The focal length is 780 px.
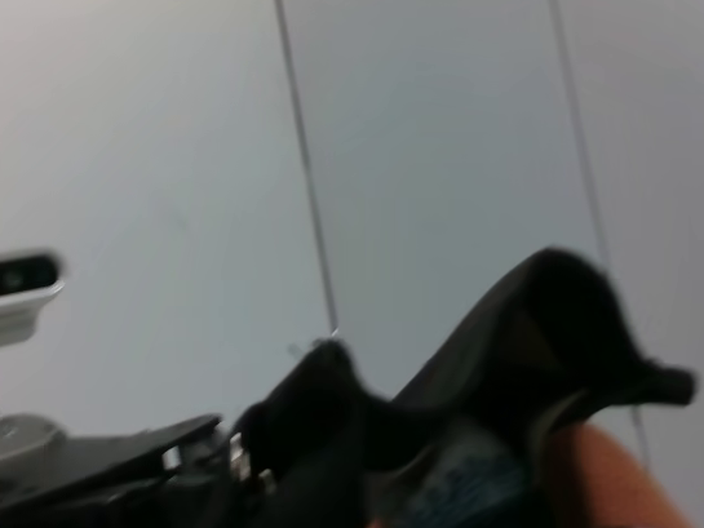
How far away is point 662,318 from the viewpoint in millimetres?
531

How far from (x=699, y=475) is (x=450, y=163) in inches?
12.19

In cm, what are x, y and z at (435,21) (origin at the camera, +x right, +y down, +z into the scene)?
(7.1, -20.7, 67.0)

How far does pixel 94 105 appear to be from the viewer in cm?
78.8

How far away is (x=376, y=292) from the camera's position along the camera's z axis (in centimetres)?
78.3

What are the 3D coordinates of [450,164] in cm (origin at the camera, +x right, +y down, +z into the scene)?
(8.5, -8.6, 67.8)

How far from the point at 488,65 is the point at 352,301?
0.296 m

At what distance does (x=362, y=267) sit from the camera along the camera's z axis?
31.37 inches

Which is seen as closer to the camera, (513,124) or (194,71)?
(513,124)

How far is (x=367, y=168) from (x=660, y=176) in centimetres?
31.2

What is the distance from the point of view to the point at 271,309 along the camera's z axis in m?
0.846

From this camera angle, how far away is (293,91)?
854mm

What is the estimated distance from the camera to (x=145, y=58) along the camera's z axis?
2.662ft

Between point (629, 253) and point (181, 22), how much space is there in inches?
20.84

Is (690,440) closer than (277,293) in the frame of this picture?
Yes

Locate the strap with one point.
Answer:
(624, 493)

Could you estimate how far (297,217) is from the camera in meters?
0.864

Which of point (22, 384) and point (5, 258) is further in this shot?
point (22, 384)
